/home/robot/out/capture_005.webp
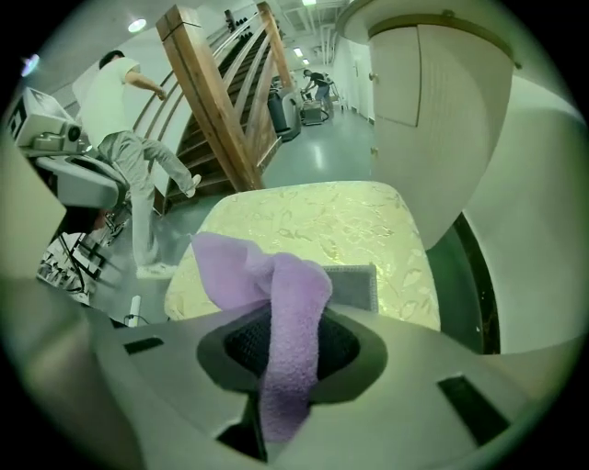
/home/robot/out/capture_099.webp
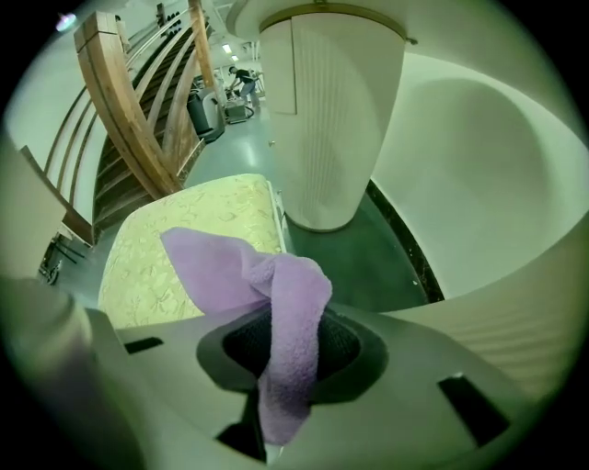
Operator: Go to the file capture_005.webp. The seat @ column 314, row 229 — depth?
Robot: 156 millimeters
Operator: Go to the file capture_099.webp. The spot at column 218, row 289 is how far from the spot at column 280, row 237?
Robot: 87 millimeters
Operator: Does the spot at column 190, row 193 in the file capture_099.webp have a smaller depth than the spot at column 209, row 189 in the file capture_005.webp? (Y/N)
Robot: Y
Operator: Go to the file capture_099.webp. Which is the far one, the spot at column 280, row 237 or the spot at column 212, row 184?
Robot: the spot at column 212, row 184
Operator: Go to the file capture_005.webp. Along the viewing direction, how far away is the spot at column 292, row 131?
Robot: 1661 millimeters
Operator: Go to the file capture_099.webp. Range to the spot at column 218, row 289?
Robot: 116 millimeters
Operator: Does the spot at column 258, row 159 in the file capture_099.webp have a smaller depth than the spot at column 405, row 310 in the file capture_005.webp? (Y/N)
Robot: N
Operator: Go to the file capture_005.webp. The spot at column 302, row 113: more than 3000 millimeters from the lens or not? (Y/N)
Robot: N
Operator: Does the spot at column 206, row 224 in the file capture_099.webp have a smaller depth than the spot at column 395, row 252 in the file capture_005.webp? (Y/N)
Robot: N
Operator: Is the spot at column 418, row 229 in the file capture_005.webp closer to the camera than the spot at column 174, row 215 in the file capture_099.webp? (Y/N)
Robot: N
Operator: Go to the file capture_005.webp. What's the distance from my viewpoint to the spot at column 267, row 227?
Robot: 175 millimeters
